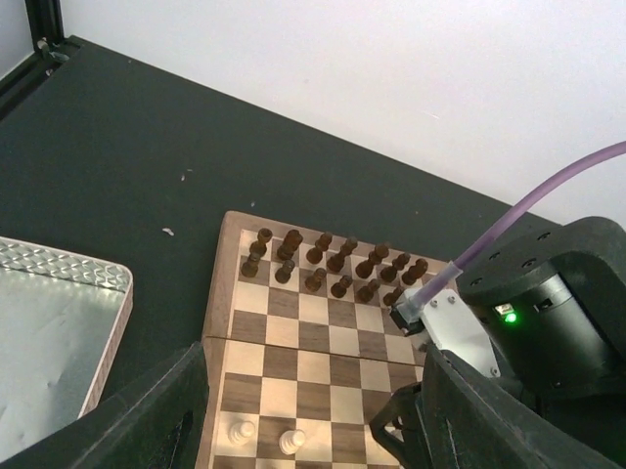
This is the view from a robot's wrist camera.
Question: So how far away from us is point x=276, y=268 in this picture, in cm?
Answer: 38.6 cm.

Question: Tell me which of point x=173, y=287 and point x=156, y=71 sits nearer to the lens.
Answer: Point x=173, y=287.

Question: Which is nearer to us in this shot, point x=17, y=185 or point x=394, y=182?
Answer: Point x=17, y=185.

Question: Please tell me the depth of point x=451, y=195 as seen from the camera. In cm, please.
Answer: 62.7 cm.

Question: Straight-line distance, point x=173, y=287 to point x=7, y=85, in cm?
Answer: 34.9 cm.

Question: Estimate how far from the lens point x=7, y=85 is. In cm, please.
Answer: 46.1 cm.

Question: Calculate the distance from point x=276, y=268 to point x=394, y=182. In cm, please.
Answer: 28.7 cm.

